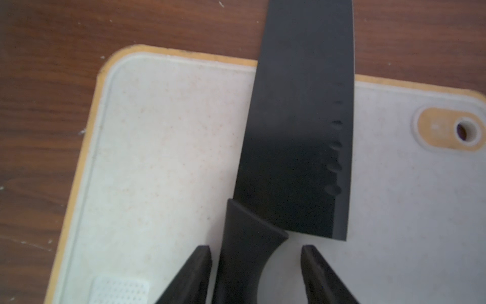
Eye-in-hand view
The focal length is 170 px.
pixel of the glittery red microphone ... No glittery red microphone in this image.
L/R of the cutting board at (157,157) w.r.t. gripper ... Left.
hand lateral shift for the knife at (297,136) ... Right by 1 inch.
